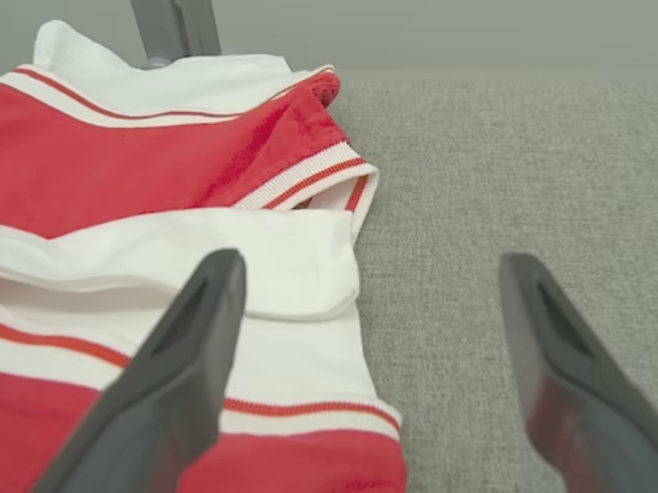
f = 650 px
Along the viewing direction, how far away is pixel x=407, y=447? Answer in a sentence.
In camera coordinates, pixel x=407, y=447 has a depth of 161 millimeters.
Which one is closer to the lens, pixel x=373, y=226 or pixel x=486, y=420, in this image? Answer in a sentence.
Of pixel x=373, y=226 and pixel x=486, y=420, the one in front from the camera's view is pixel x=486, y=420.
What's the extra depth of pixel x=570, y=279 beyond pixel x=592, y=402? Answer in a sentence.
How much farther pixel x=570, y=279 is than pixel x=592, y=402 from the camera: 120 millimeters.
is the camera less than 300 millimeters away from pixel x=486, y=492
Yep.
